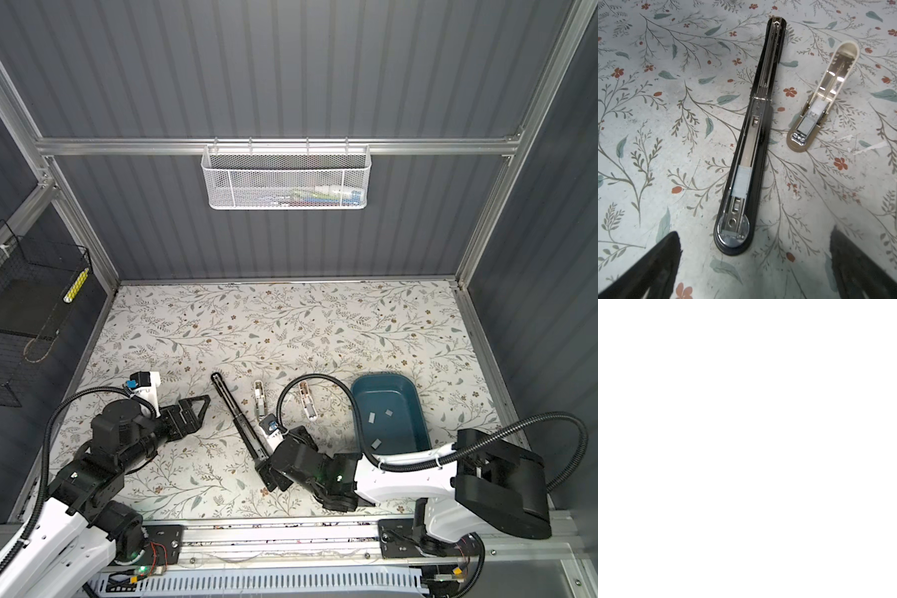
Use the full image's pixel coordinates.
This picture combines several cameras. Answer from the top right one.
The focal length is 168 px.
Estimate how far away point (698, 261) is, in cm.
14.9
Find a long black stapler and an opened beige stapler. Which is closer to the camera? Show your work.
Long black stapler: at (746, 145), depth ≈ 16.1 cm
Opened beige stapler: at (817, 104), depth ≈ 18.4 cm
Compare the depths: 16.1 < 18.4
Answer: long black stapler
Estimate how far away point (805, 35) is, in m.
0.27
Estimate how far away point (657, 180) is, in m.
0.18
